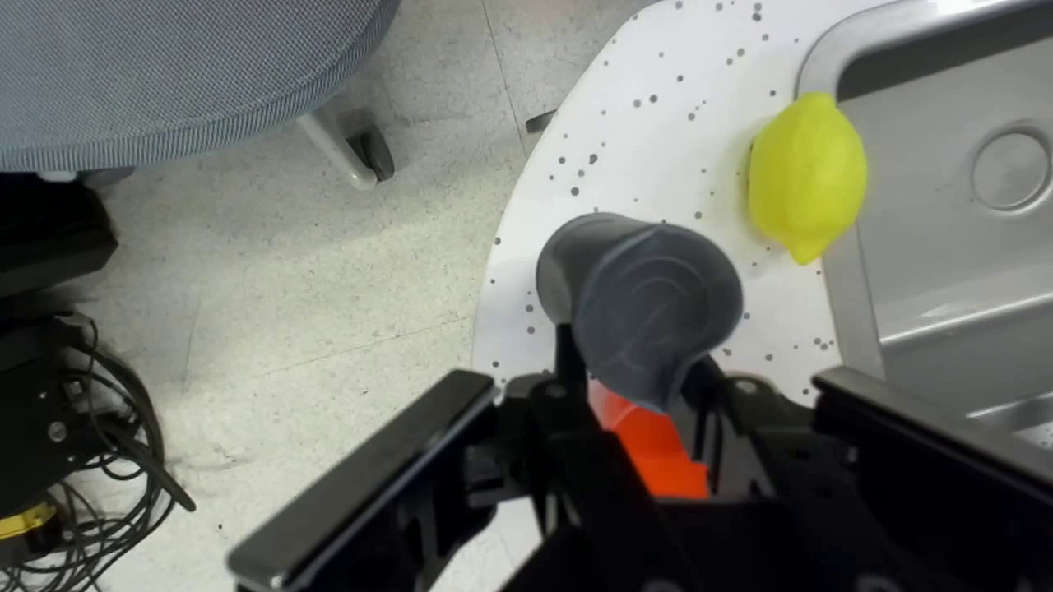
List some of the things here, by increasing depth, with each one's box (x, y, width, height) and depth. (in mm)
- yellow lemon: [749, 93, 118, 172]; 200 mm
- metal sink: [798, 0, 255, 446]; 308 mm
- gray fabric chair: [0, 0, 398, 187]; 337 mm

